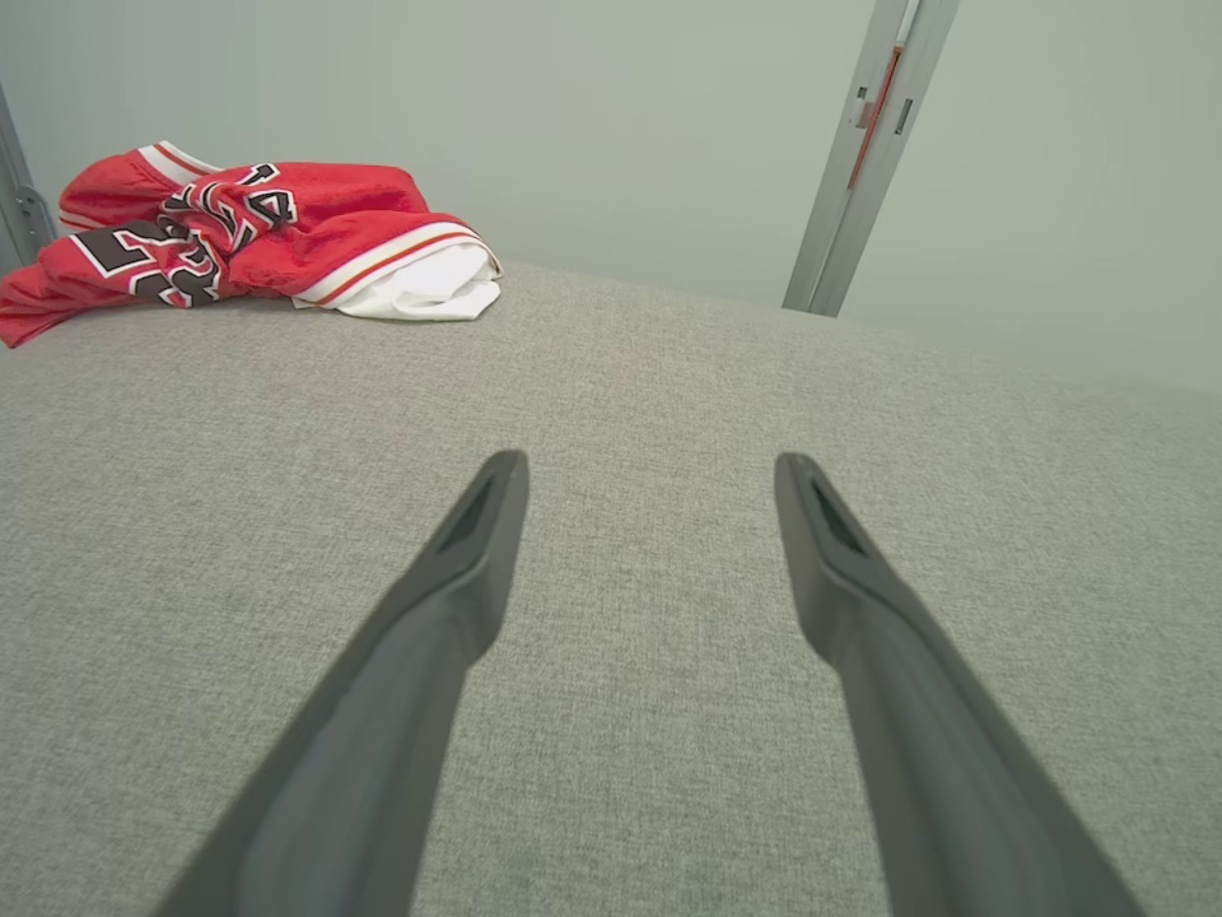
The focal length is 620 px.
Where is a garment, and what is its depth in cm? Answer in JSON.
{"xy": [200, 233], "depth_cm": 33.5}
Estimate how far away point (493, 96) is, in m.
0.667
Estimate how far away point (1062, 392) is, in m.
0.425
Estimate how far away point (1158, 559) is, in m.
0.287
